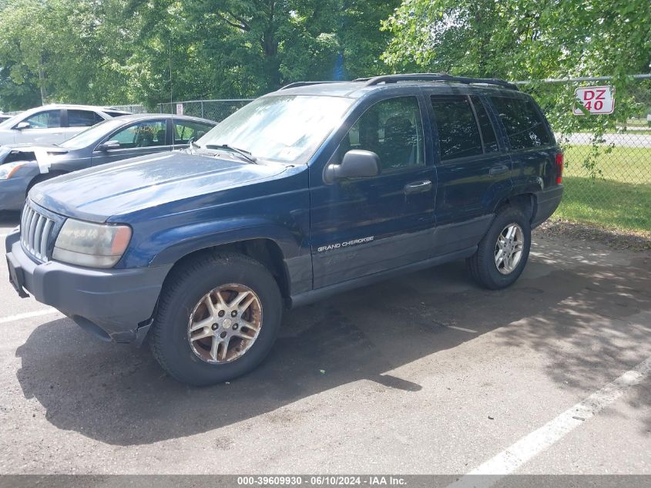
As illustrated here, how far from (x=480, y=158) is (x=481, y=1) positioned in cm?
504

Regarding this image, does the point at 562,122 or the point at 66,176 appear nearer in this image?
the point at 66,176

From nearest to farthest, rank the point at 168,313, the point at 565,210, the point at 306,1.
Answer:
the point at 168,313 < the point at 565,210 < the point at 306,1

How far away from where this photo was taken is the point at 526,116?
5.81 meters

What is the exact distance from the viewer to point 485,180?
5.15 m

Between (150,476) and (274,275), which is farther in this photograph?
(274,275)

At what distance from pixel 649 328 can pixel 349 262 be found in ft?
8.92

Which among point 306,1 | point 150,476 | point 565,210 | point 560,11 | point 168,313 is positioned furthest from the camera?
point 306,1

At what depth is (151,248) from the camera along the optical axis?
3.30 meters

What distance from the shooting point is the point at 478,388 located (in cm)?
376

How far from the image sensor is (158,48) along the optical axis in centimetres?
1980

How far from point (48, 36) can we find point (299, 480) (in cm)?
3282

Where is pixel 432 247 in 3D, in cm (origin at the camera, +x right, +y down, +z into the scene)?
(92, 3, 488)

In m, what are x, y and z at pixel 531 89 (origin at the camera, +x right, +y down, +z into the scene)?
(3.01, -2.24, 8.26)

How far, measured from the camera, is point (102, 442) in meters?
3.10

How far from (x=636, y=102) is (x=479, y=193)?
426cm

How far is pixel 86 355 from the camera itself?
4.15 metres

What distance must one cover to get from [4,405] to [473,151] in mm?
4082

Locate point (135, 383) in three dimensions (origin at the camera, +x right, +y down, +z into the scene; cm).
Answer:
(-126, 92, 375)

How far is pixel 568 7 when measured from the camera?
6.78 meters

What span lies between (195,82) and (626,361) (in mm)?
18080

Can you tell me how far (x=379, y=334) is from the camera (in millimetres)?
4617

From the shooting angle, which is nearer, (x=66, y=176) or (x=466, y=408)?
(x=466, y=408)
